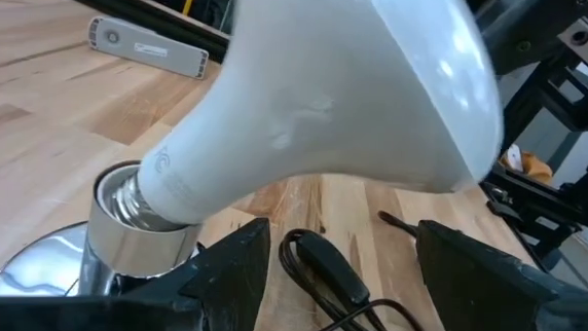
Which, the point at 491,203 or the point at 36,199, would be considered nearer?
the point at 36,199

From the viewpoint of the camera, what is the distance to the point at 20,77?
0.26 meters

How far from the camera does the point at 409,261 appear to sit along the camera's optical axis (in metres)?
0.26

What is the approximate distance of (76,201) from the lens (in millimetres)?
195

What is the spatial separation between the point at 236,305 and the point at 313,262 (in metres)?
0.14

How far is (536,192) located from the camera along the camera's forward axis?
49.8cm

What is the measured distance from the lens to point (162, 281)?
0.214ft

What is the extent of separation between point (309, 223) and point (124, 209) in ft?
0.52

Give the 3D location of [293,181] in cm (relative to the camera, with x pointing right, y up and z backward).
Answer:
(0.0, -1.4, -28.4)

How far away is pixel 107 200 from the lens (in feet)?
0.35

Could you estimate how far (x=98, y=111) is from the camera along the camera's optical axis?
263 millimetres

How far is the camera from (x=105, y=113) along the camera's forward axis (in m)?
0.27

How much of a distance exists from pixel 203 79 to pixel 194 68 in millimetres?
18

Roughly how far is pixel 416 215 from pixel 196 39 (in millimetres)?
347

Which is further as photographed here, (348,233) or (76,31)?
(76,31)

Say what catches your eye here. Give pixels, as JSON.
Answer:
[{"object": "bulb", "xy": [324, 98]}]

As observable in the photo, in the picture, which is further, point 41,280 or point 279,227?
point 279,227

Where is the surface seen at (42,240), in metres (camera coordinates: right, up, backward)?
(-0.118, -0.035, -0.158)
